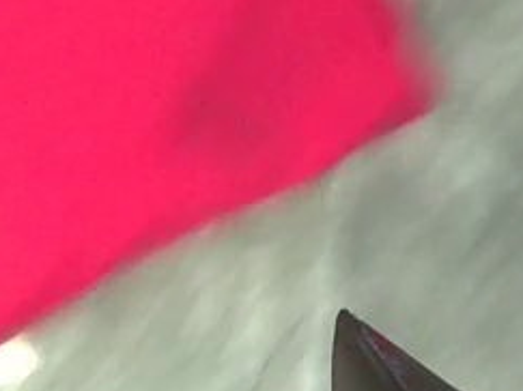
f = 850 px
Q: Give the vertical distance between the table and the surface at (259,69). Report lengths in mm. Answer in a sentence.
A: Its height is 38 mm.
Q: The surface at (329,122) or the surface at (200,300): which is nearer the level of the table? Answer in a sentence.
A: It's the surface at (200,300).
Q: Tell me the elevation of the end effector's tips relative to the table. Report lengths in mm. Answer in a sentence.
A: The tips are 185 mm up.
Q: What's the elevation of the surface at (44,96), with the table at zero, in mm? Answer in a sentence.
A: It's 42 mm up.
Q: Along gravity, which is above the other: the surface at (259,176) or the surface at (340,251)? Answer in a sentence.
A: It's the surface at (259,176).
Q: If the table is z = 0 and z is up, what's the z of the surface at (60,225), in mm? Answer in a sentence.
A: Its height is 37 mm.
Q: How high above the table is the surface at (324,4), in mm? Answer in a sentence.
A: Its height is 36 mm.
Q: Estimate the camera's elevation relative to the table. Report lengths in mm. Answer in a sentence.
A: It's 334 mm up.
